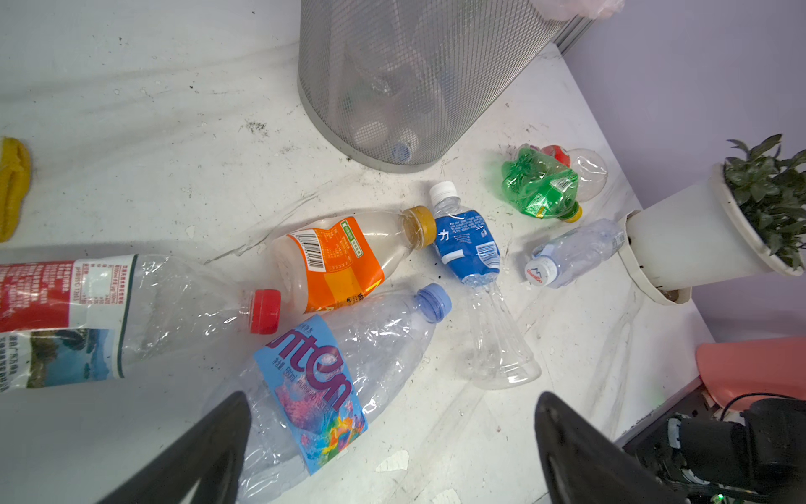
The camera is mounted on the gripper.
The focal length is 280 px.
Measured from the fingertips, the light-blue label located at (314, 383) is 10.7 centimetres away.
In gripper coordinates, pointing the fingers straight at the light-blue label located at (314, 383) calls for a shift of 5.1 centimetres left and 6.7 centimetres down.
